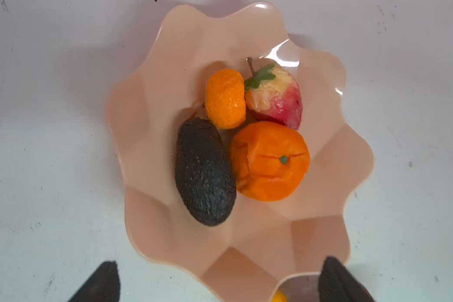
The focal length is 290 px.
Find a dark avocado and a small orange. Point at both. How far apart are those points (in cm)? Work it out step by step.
Dark avocado: at (204, 178), depth ~ 23.6 cm
Small orange: at (268, 149), depth ~ 25.1 cm
Offset across the image ~ 5.8 cm
Depth offset = 25.1 - 23.6 = 1.5 cm
Distance = sqrt(offset across the image**2 + depth offset**2) = sqrt(5.8**2 + 1.5**2) = 6.0 cm
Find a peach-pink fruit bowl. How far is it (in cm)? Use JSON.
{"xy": [273, 241], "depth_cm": 27.2}
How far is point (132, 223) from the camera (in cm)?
20.6
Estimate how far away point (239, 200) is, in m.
0.296
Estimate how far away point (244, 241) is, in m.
0.269
